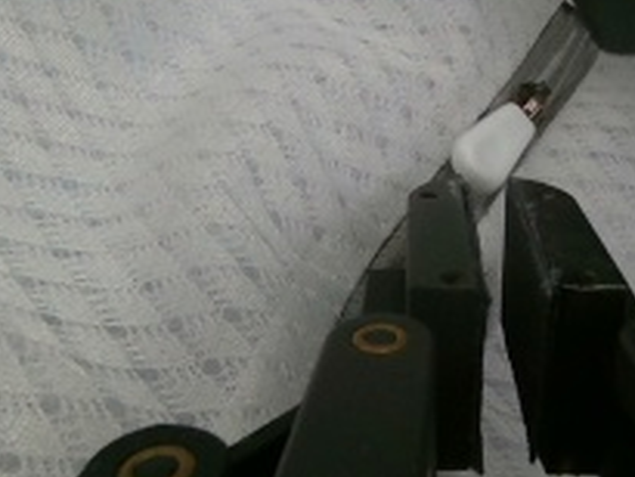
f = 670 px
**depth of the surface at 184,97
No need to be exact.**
12 centimeters

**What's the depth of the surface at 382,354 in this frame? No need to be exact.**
6 centimeters

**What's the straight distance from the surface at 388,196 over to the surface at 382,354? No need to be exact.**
6 centimeters

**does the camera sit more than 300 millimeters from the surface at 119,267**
No

